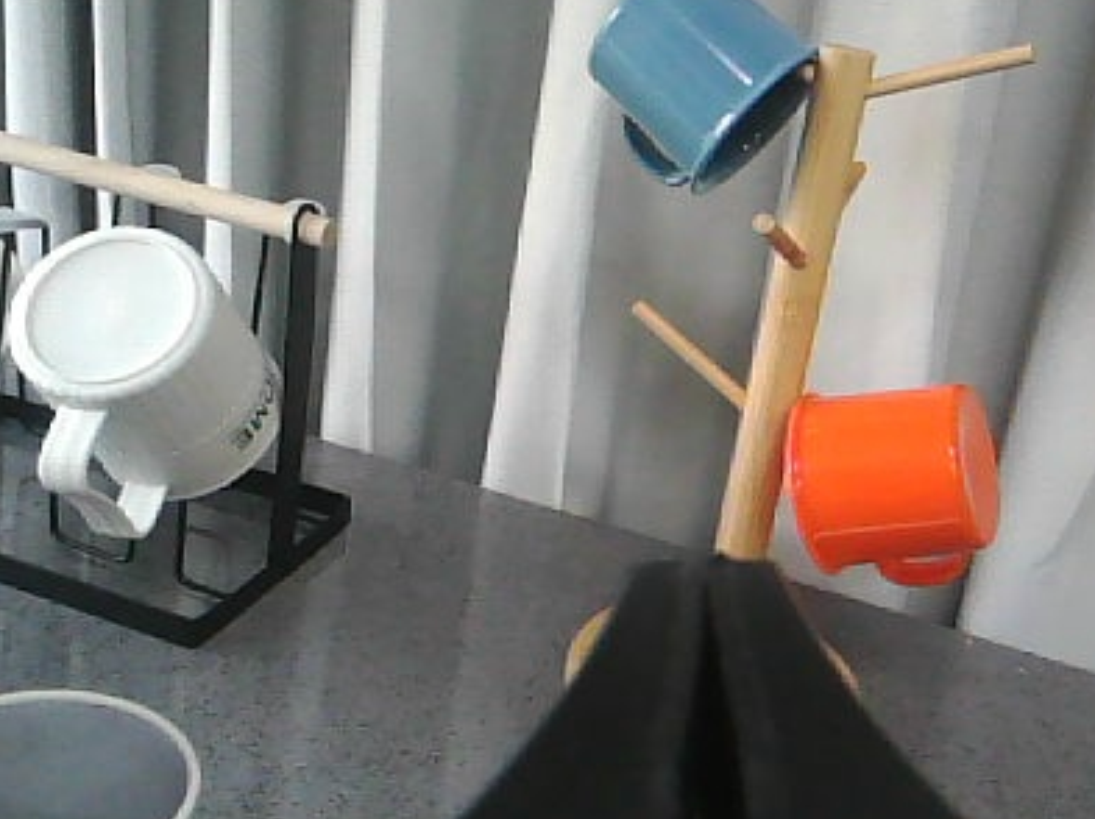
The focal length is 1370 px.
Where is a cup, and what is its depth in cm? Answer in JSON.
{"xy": [160, 388], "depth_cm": 51.9}
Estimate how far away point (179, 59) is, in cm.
76.6
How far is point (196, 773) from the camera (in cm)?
36.6
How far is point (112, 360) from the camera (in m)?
0.52
